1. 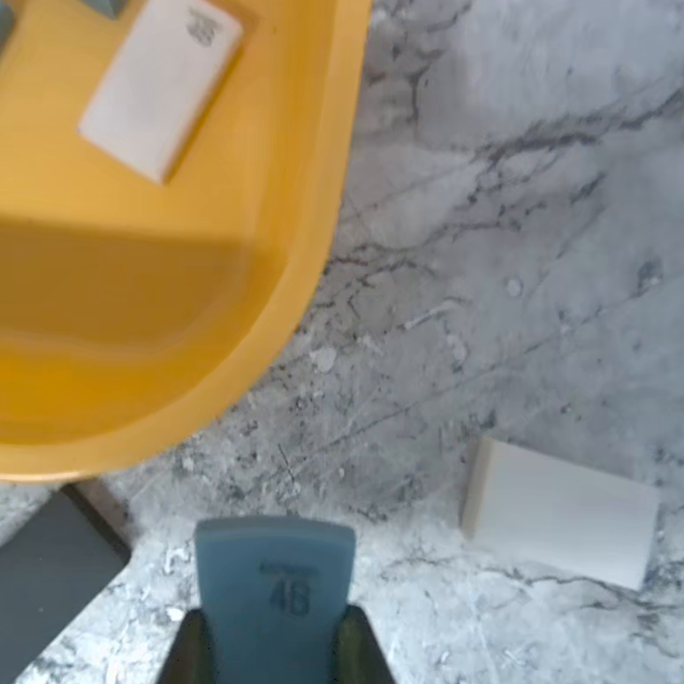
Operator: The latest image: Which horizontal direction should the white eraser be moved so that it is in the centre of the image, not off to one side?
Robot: Right
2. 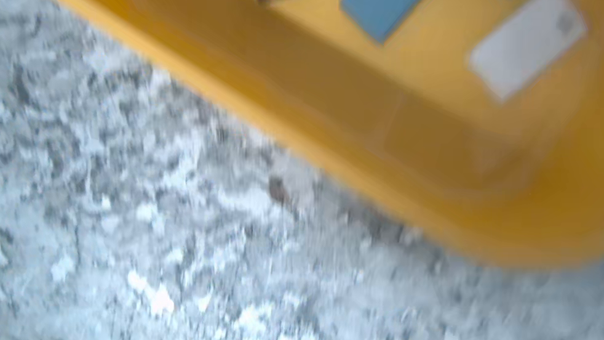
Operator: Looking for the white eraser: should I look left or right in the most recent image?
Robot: Right
